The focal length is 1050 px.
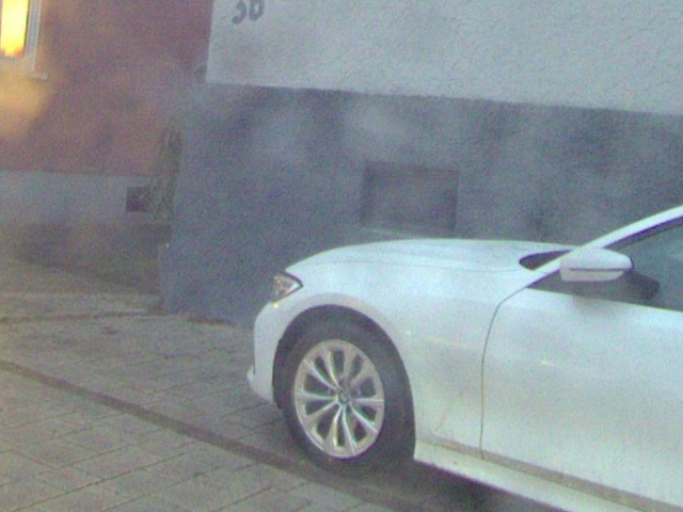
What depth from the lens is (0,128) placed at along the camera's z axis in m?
12.6

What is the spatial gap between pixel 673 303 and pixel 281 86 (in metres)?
4.22

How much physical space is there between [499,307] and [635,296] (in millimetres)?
518

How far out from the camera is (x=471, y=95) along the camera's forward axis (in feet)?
21.5

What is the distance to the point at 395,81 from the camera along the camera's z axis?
6865mm

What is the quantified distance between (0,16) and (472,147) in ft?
10.0

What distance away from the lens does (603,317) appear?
385 centimetres

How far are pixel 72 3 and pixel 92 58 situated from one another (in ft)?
2.65

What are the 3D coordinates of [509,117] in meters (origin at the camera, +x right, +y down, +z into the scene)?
(1.00, -0.81, 6.41)

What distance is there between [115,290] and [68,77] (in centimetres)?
505

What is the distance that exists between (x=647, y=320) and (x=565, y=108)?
2.65 meters

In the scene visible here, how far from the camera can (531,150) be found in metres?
6.26

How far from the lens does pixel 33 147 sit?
13135mm

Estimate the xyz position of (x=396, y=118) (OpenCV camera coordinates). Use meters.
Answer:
(0.35, -0.86, 6.81)

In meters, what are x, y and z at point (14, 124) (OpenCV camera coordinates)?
(-4.09, -1.58, 12.80)

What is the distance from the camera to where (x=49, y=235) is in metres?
13.4

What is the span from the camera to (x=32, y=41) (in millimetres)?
12987

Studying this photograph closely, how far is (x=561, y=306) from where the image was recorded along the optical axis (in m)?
3.95
